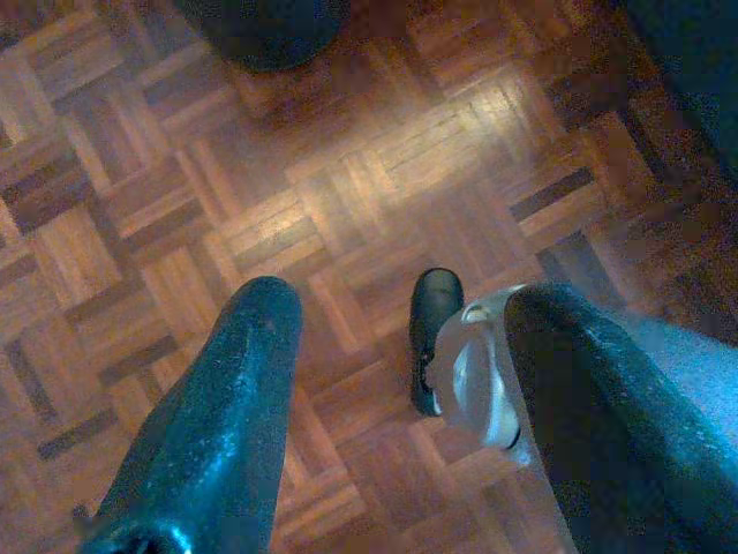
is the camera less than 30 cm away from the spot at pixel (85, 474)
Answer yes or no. No
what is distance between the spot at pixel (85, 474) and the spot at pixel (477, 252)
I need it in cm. 64.6
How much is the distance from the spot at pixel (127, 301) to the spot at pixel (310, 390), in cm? 29.4
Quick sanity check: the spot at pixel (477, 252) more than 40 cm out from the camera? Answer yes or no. Yes
